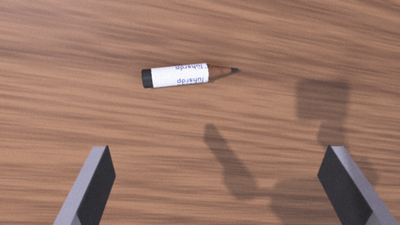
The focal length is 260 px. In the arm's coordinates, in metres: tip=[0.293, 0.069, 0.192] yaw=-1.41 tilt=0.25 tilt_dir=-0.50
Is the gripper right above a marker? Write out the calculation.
Marker: at (182, 74)
Where the gripper would land: (186, 83)
Offset right in the image ≈ -0.005 m
Offset up in the image ≈ 0.014 m
Image right, in the arm's axes = (cos(yaw), sin(yaw)) = (cos(-1.41), sin(-1.41)) = (0.160, -0.987)
Image up, in the arm's axes = (-sin(yaw), cos(yaw)) = (0.987, 0.160)
Move = offset right × image right + offset up × image up = -0.005 × (0.160, -0.987) + 0.014 × (0.987, 0.160) = (0.013, 0.007) m
Goal = tip + move = (0.293, 0.069) + (0.013, 0.007) = (0.306, 0.076) m
Distance to move = √(0.013² + 0.007²) = 0.015 m
Lined up (within 0.02 m)? 0.015 < 0.02, so yes
